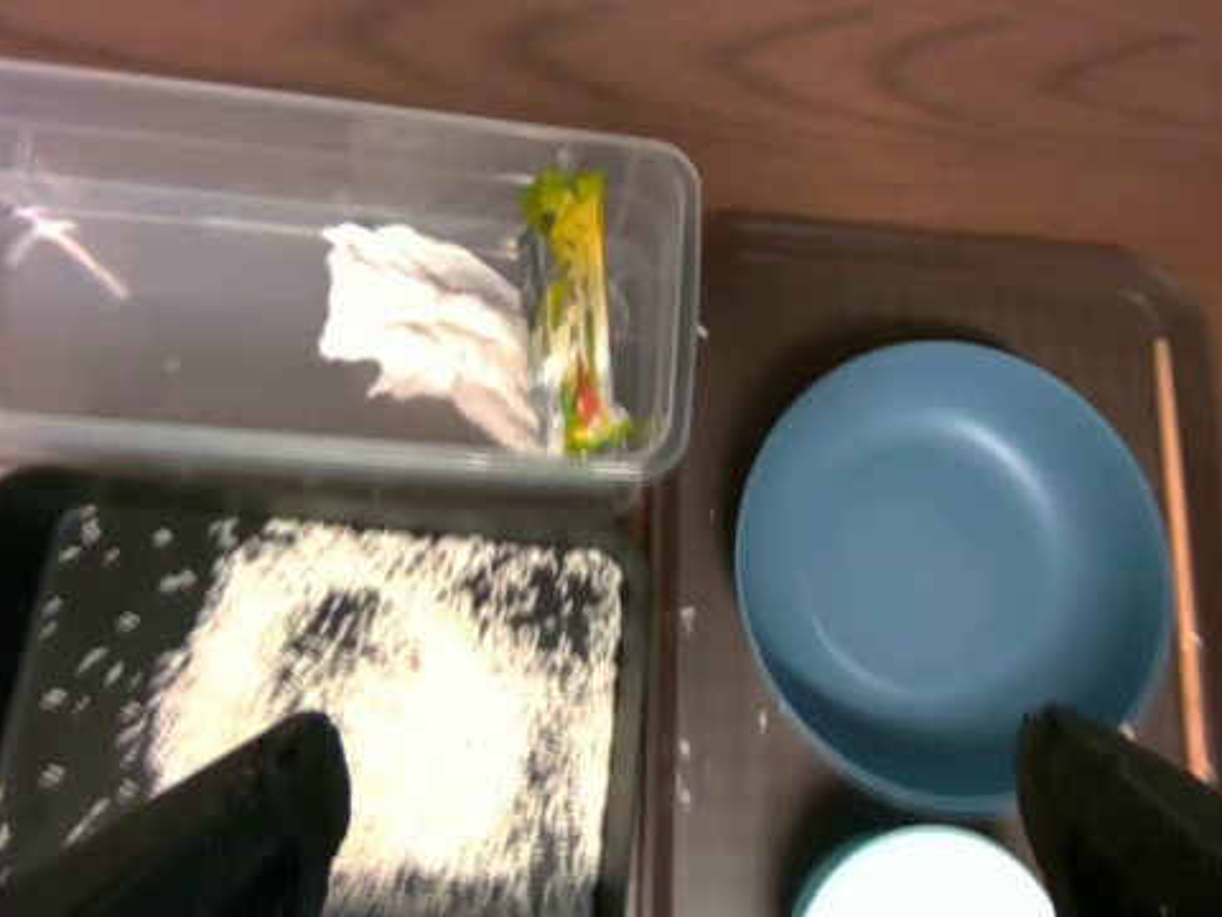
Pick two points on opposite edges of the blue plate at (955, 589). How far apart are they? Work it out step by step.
Physical size ≈ 19.6 cm
Edges: (777, 694), (1122, 441)
Size in pixels = sqrt((1122 - 777)^2 + (694 - 441)^2) = 428 px
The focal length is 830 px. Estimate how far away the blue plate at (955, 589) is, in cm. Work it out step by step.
Depth = focal length * physical size / size in pixels = 830 * 19.6 / 428 = 38.0 cm
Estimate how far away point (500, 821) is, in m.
0.35
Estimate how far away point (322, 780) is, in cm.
9.4
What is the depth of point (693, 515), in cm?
39.4
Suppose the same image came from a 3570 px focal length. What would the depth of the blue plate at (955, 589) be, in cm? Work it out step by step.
Depth = focal length * physical size / size in pixels = 3570 * 19.6 / 428 = 163.5 cm
